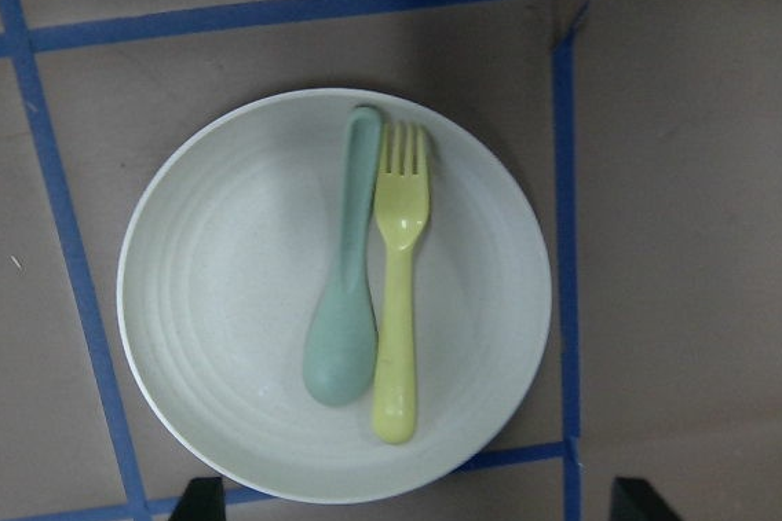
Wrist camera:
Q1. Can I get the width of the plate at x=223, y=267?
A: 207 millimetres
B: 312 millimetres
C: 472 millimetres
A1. A

